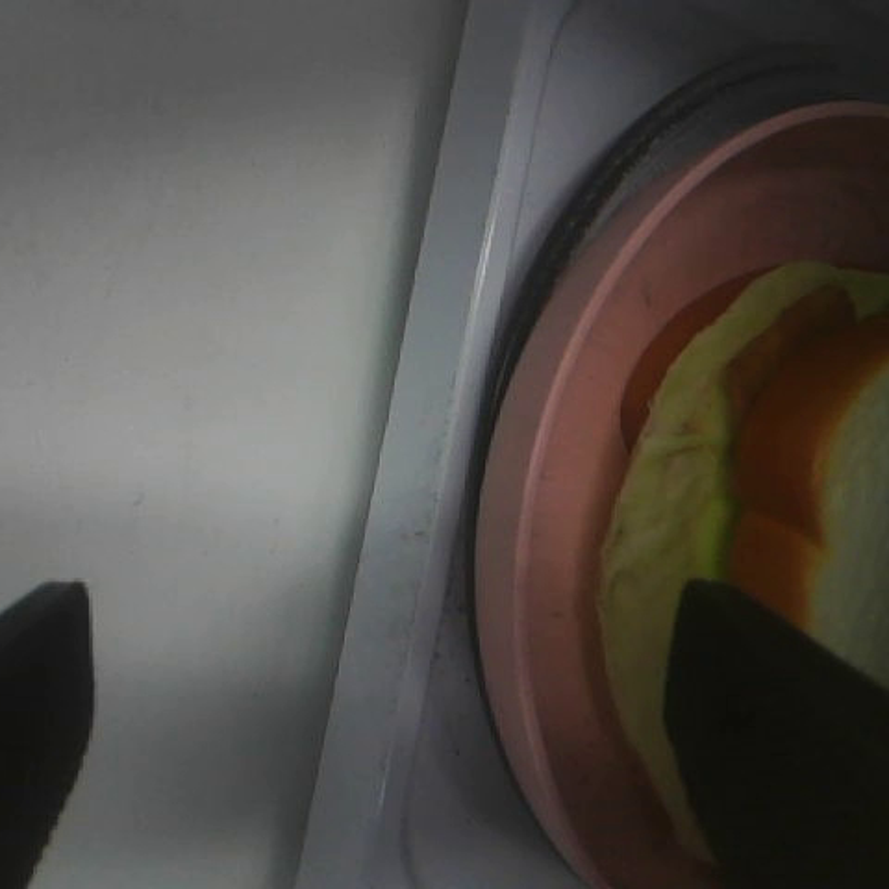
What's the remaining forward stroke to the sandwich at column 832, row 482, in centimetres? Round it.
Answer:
I'd say 8 cm.
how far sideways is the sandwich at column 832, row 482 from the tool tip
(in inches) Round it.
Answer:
It comes to 4 in to the right.
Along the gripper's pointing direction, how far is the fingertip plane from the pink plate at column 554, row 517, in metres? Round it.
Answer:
Looks like 0.10 m.
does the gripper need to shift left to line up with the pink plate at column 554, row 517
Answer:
nope
